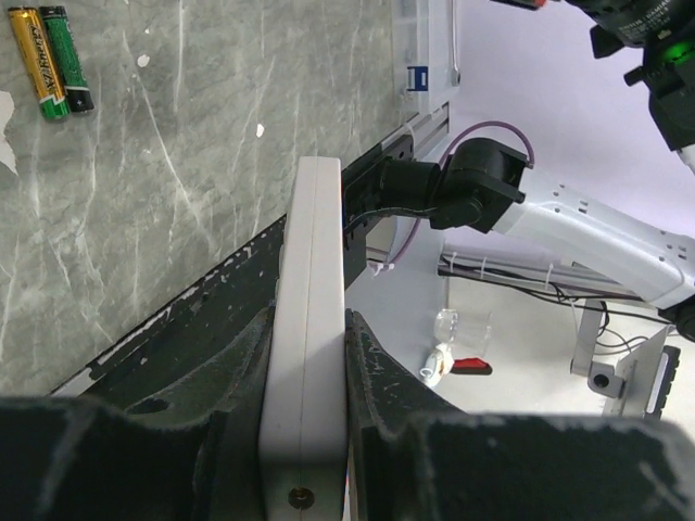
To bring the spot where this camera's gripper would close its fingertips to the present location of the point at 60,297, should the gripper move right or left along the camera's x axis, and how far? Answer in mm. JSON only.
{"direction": "left", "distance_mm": 128}

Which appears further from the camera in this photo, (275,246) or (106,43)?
(275,246)

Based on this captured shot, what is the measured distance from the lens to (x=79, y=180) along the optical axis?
0.220 metres

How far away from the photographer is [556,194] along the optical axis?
0.459m

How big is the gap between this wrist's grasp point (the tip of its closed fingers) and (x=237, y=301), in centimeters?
20.9

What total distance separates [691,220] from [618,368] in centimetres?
30.6

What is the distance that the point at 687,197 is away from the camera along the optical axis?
663mm

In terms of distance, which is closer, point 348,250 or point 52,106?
point 52,106

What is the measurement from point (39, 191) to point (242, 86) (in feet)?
0.510

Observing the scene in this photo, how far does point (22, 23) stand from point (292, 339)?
0.179 meters

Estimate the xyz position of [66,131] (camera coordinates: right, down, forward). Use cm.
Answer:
(-13.0, -5.9, 21.1)

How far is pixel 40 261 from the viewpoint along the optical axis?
209mm

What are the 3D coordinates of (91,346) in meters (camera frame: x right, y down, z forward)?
(-0.134, 0.045, 0.240)

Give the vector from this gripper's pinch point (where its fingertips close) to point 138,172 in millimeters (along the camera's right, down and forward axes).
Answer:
(-103, -66, 101)

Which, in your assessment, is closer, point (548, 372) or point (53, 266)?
point (53, 266)

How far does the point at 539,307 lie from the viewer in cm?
102.4

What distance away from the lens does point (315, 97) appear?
1.311 feet

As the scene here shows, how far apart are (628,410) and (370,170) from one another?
0.555 metres

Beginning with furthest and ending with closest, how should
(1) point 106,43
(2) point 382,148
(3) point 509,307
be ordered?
(3) point 509,307 > (2) point 382,148 > (1) point 106,43

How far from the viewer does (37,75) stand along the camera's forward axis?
0.190m

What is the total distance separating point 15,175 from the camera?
0.637 feet

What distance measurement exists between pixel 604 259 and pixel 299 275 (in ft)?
1.361

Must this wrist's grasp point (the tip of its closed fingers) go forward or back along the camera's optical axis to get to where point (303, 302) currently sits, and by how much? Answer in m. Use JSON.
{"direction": "back", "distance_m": 0.029}

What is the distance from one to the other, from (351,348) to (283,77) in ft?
0.986

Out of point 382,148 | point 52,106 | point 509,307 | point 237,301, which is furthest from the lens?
point 509,307

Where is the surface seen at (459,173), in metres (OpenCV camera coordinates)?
(0.108, -0.084, 0.457)

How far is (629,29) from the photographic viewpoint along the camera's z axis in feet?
1.002
